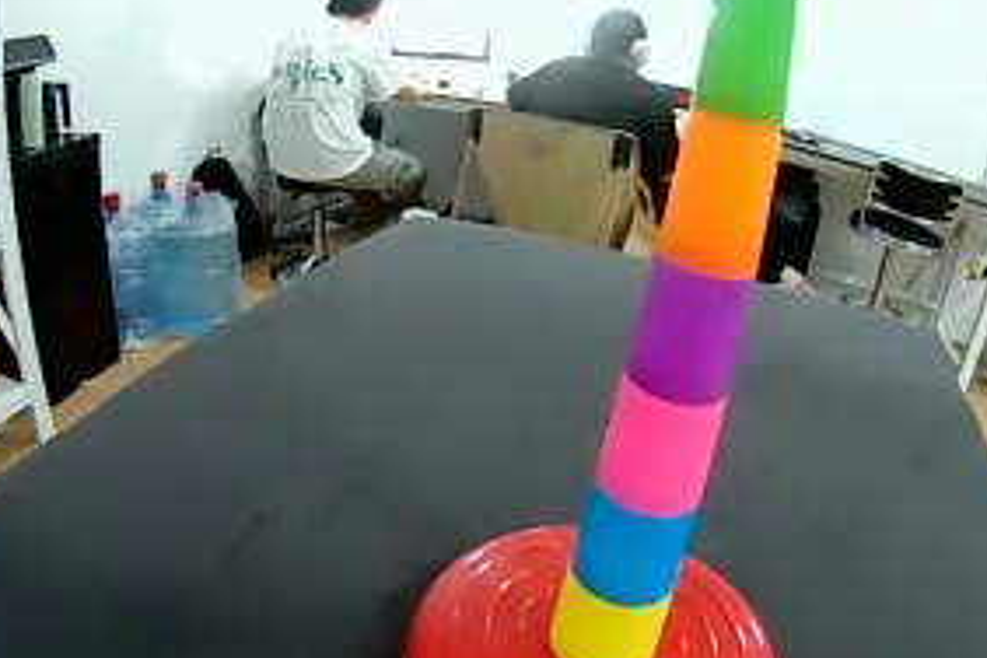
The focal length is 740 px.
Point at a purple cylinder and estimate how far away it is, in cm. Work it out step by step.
Location: (691, 313)
Edge pixels: (638, 322), (739, 348)
Size in pixels = sqrt((739 - 638)^2 + (348 - 322)^2) = 104 px
True size: about 3.3 cm
Depth = focal length * true size / size in pixels = 740 * 3.3 / 104 = 23.5 cm
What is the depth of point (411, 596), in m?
0.364
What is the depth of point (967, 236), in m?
2.369
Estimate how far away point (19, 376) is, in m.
1.634
